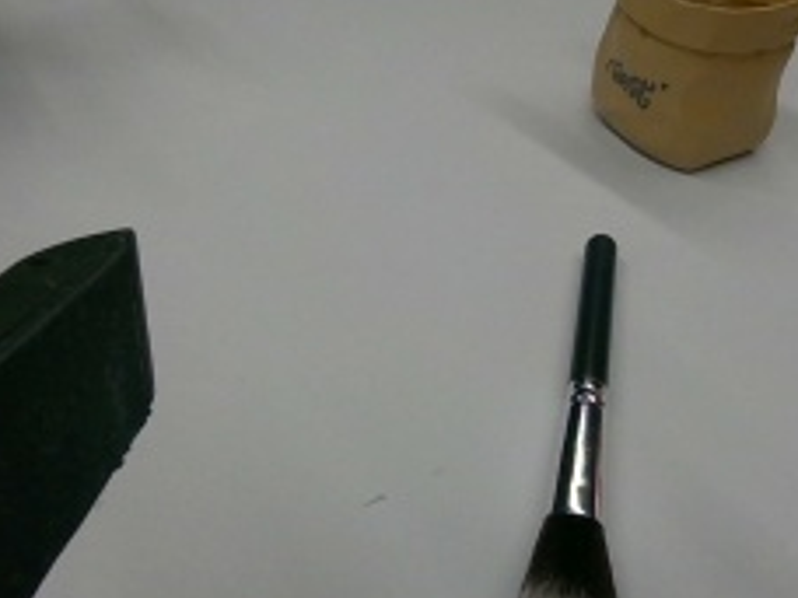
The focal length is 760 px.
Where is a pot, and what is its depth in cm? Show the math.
Position in the image: (701, 54)
Edge pixels: (610, 11), (785, 63)
Span in the image = sqrt((785 - 610)^2 + (63 - 11)^2) = 183 px
Actual span: about 7.6 cm
Depth = focal length * actual span / span in the image = 760 * 7.6 / 183 = 31.6 cm
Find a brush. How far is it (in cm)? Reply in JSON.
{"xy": [579, 435], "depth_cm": 21.2}
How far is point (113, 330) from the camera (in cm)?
7.4
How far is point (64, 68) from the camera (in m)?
0.398
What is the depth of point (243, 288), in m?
0.270
